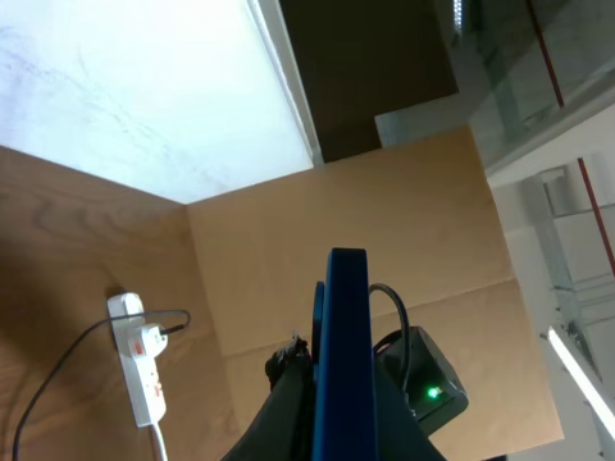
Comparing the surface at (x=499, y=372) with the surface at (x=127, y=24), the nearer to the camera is the surface at (x=127, y=24).
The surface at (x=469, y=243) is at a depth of ninety-nine centimetres.
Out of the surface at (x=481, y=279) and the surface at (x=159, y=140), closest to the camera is the surface at (x=159, y=140).
